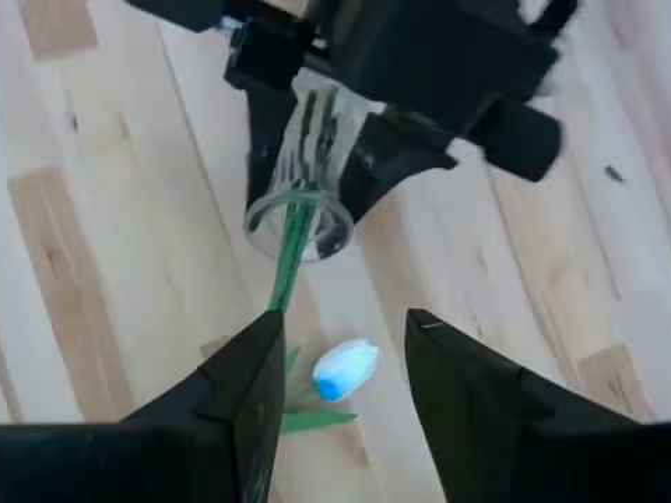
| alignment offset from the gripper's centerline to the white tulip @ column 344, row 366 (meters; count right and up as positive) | 0.015, -0.116 |
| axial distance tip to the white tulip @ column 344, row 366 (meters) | 0.154 |
